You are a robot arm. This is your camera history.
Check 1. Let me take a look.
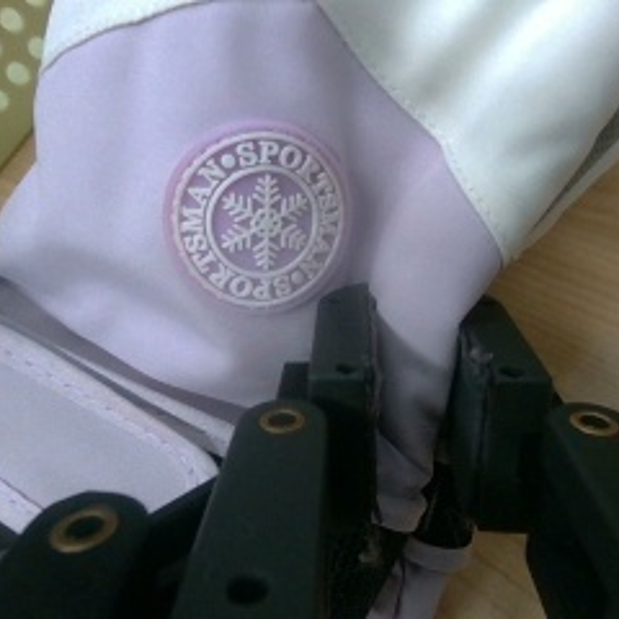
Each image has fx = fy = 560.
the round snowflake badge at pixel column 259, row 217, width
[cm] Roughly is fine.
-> 3 centimeters.
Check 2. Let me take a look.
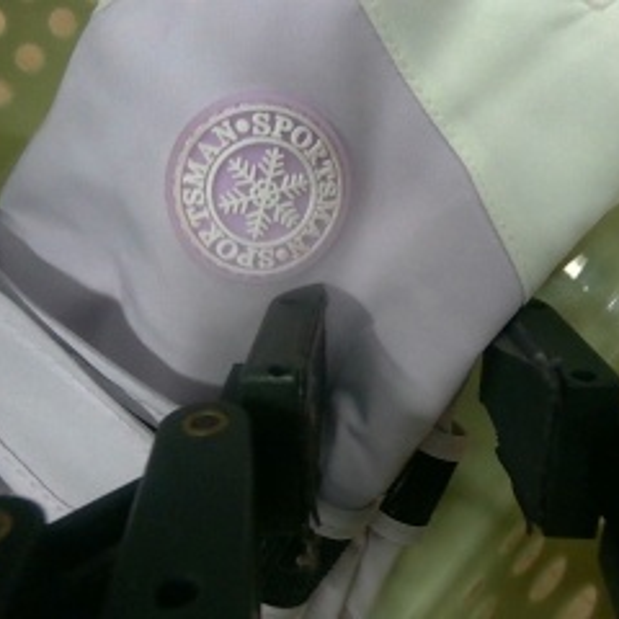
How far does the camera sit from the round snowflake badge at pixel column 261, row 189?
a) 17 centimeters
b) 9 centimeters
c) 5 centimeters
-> b
